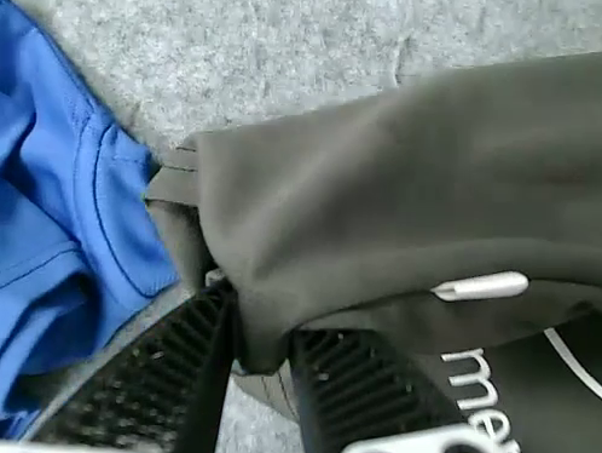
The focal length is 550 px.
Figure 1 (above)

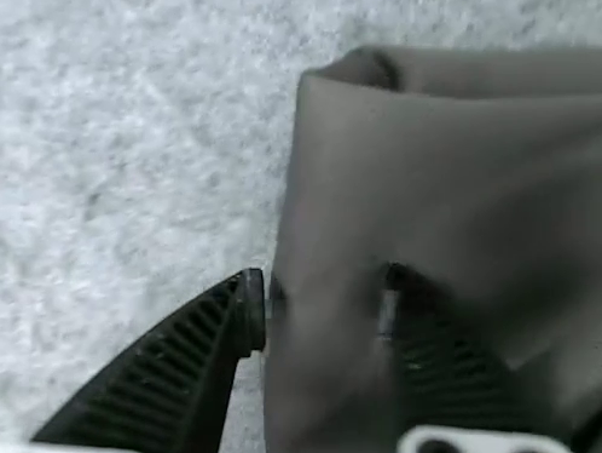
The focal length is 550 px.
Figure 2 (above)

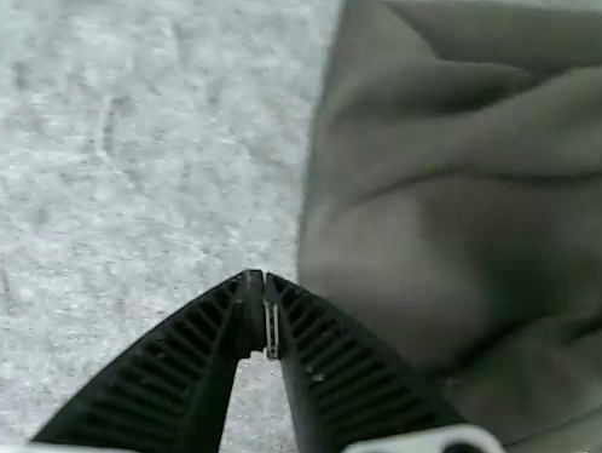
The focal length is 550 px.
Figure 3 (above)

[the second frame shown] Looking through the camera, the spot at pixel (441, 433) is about 3.1 inches away.
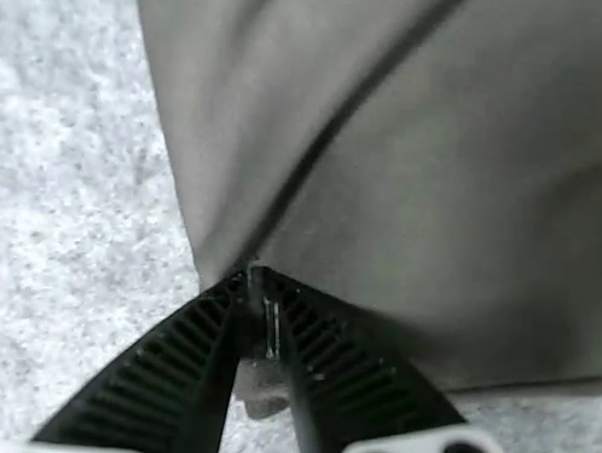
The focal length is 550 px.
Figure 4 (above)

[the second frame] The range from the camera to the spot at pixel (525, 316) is 5.2 inches.
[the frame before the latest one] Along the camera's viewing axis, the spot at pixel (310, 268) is 7.1 inches out.
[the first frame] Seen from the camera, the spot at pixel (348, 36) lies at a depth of 7.8 inches.
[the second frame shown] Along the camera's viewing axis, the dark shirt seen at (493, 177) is 4.8 inches out.
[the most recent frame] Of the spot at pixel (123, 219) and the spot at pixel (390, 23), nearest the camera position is the spot at pixel (390, 23).
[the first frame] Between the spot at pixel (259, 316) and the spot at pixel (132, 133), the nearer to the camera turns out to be the spot at pixel (259, 316).
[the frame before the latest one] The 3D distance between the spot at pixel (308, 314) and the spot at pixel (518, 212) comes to 3.6 inches.
